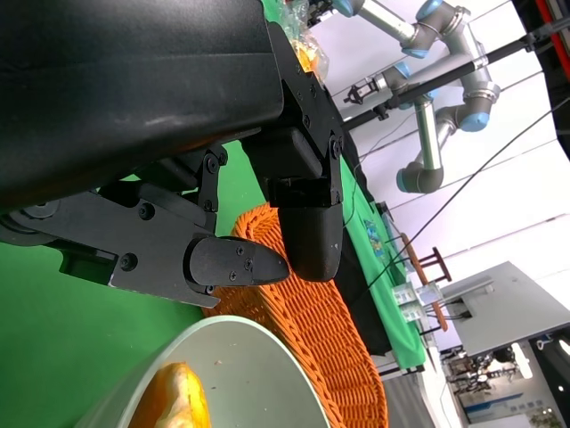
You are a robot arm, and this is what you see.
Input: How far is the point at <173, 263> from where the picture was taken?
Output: Its depth is about 9.6 centimetres.
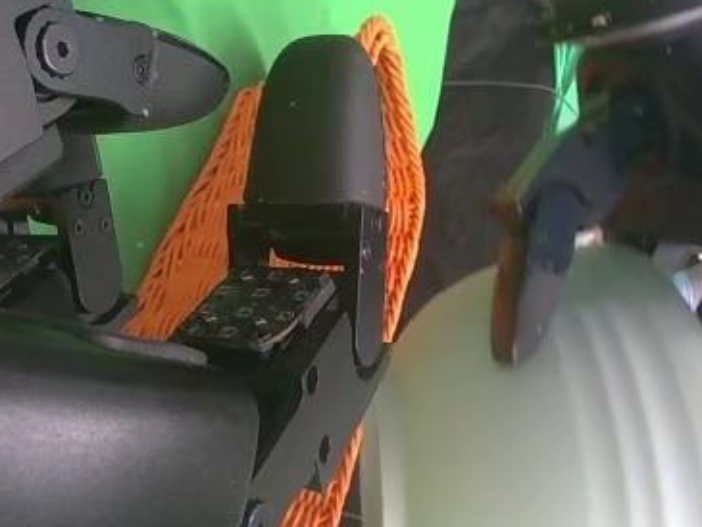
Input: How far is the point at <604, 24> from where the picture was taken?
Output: Its depth is about 25.1 centimetres.
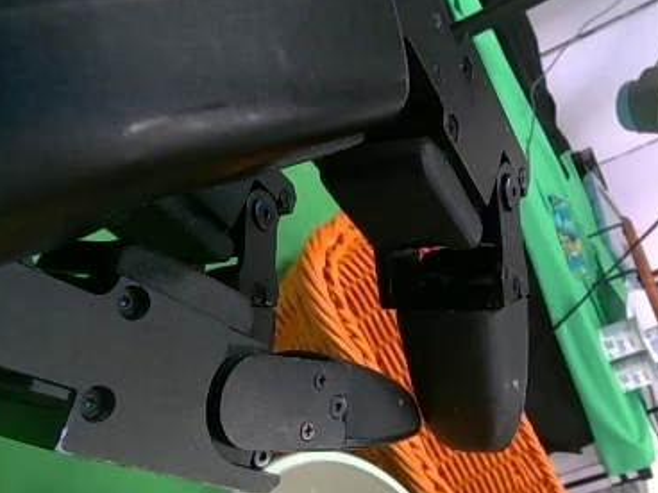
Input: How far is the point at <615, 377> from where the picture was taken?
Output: Its depth is about 97.1 centimetres.
